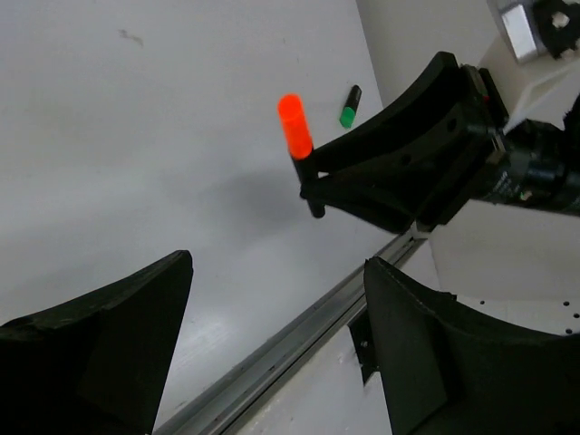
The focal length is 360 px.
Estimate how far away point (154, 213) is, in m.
0.369
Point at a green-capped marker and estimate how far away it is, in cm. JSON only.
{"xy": [349, 111], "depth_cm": 65.3}
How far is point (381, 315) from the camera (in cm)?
11.8
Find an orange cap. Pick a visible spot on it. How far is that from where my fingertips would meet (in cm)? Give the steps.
Where the fingertips would meet: pixel (275, 260), depth: about 14.9 cm
Orange cap: pixel (291, 111), depth: about 21.7 cm
Ahead = object depth - fingertip depth = 21.7 - 14.9 = 6.8 cm
Right of the fingertips: about 0.7 cm
Down from the fingertips: about -8.4 cm
Distance = sqrt(ahead^2 + right^2 + down^2) = sqrt(6.8^2 + 0.7^2 + (-8.4)^2) = 10.8 cm
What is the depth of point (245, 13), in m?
0.501
